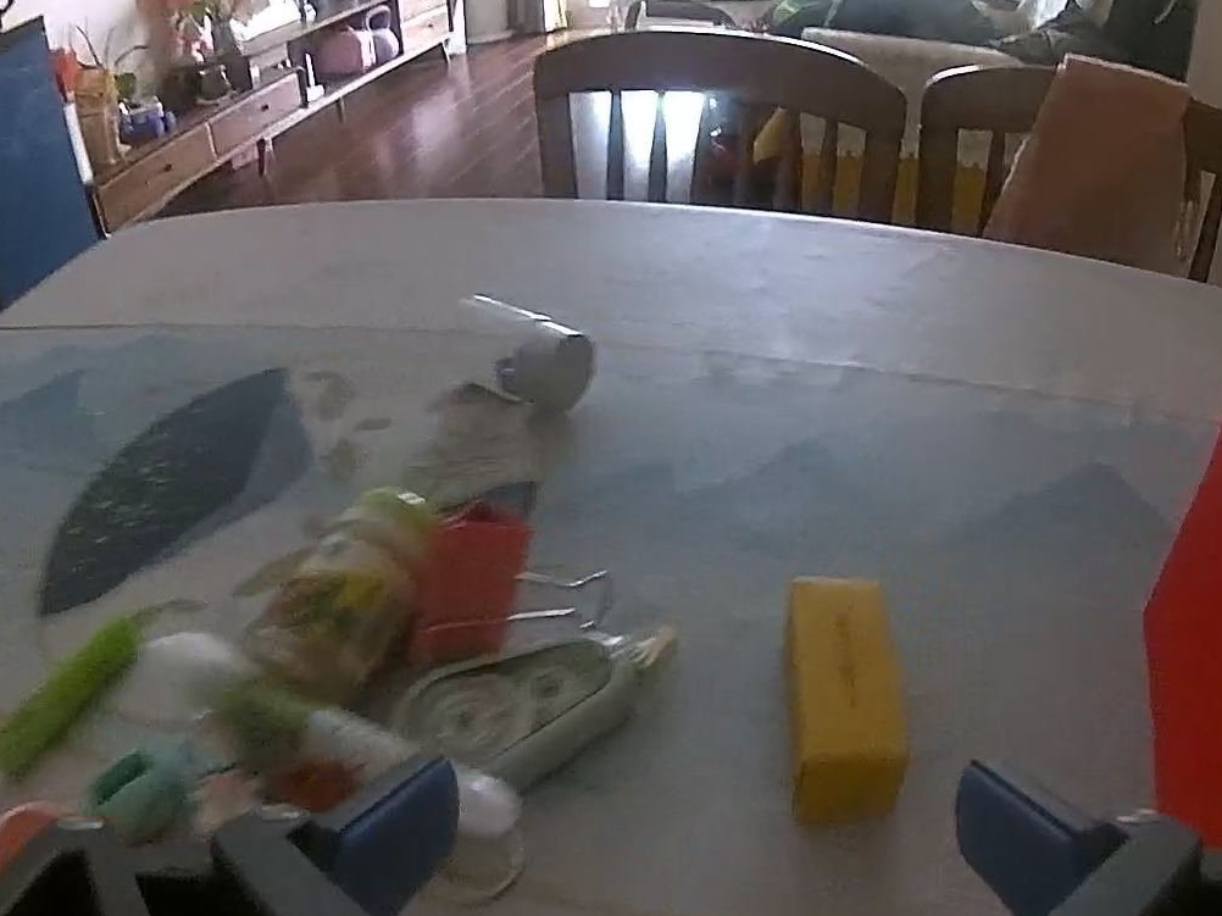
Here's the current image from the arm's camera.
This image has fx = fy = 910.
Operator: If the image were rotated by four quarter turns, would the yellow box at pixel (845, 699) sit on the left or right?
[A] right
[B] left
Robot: [A] right
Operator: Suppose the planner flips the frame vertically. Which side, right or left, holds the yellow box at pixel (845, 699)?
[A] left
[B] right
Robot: [B] right
